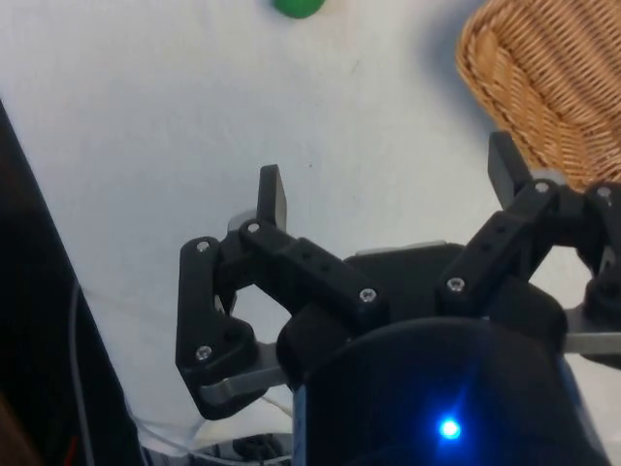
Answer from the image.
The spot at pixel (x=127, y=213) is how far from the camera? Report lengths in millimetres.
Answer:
581 mm
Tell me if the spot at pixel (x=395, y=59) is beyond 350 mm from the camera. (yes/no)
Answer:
Yes
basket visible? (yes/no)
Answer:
Yes
